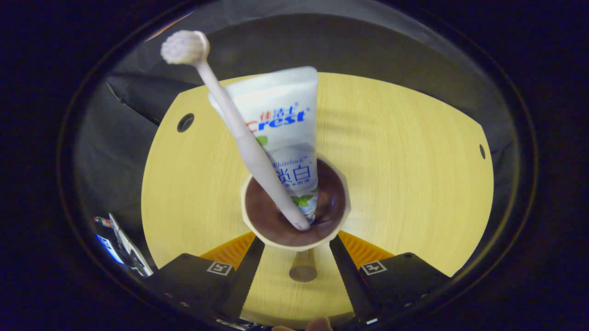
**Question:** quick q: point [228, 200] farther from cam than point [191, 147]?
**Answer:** No

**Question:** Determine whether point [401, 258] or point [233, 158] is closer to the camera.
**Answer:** Point [401, 258]

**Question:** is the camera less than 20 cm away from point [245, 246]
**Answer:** Yes

